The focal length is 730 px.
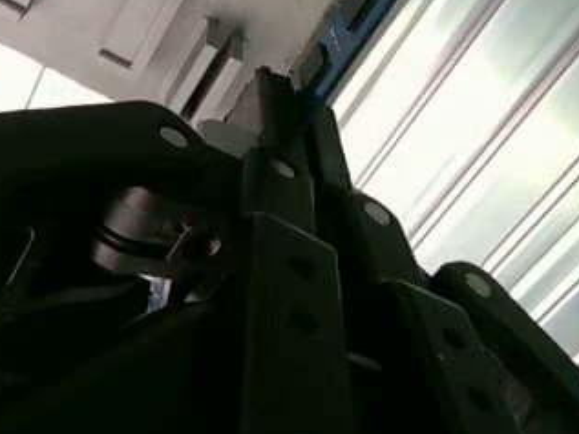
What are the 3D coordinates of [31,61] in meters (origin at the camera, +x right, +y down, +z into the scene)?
(-0.102, -0.062, 0.277)

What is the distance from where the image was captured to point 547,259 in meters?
0.344

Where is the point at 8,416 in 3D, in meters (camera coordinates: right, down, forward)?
(-0.026, 0.018, 0.065)

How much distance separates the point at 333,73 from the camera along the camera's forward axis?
155 millimetres

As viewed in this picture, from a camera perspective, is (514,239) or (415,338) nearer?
(415,338)

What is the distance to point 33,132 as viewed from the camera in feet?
0.320

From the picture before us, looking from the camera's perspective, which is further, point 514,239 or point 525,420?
point 514,239

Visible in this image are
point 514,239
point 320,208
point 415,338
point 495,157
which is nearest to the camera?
point 415,338

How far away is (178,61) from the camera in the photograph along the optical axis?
27.2 centimetres

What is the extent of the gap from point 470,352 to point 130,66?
7.79 inches

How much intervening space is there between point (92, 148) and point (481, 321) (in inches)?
2.68

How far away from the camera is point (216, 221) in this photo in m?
0.114

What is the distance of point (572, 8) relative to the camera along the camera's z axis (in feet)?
0.904

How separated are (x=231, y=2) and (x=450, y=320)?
7.39 inches

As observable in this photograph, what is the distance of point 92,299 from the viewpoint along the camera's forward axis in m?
0.106

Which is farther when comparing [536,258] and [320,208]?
[536,258]

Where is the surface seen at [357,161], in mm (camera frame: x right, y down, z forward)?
(28, -24, 310)

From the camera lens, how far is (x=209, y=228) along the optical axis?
0.114 meters

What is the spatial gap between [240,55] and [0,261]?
7.51 inches

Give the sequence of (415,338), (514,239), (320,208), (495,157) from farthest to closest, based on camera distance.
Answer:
(514,239), (495,157), (320,208), (415,338)

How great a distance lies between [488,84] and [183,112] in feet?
0.400

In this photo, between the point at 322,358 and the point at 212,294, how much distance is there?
0.96 inches

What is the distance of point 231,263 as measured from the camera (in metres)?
0.101
